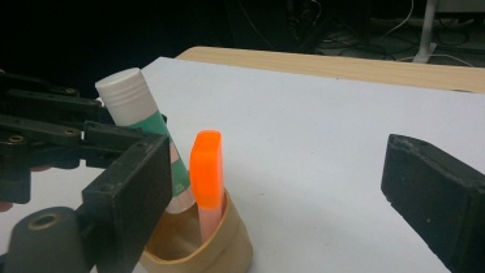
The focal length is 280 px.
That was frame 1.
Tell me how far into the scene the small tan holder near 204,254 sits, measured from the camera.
6.3 in
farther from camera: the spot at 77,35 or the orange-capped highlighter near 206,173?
the spot at 77,35
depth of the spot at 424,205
2.6 in
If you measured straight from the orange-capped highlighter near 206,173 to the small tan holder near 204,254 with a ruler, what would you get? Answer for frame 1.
1.9 in
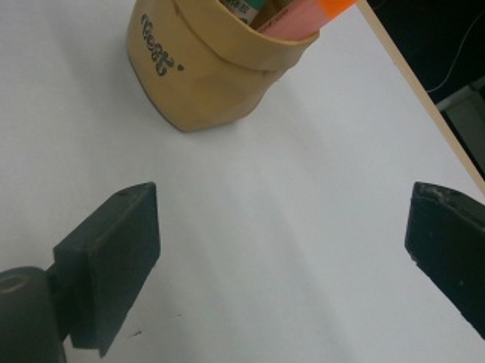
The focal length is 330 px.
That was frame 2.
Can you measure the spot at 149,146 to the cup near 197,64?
2.0 in
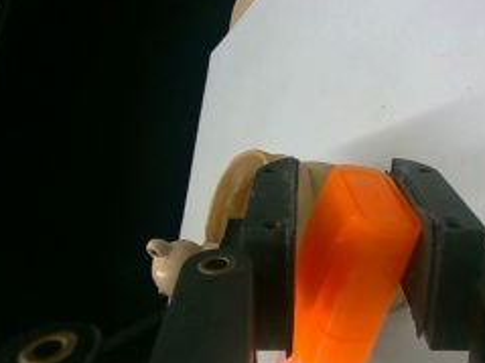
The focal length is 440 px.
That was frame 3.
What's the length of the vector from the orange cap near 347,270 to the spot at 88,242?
44.7 in
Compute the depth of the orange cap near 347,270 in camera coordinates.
3.2 in
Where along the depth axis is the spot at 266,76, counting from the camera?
16.4 in
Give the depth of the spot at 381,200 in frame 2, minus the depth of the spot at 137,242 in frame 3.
-36.6 in
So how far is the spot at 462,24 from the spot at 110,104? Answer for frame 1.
79.2 in
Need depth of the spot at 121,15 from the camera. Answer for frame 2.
7.9 in
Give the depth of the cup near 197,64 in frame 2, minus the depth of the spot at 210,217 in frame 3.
-3.2 in
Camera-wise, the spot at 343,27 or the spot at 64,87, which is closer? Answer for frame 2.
the spot at 64,87
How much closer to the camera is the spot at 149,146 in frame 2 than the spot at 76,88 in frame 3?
41.3 in
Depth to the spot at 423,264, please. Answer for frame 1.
7.6 in
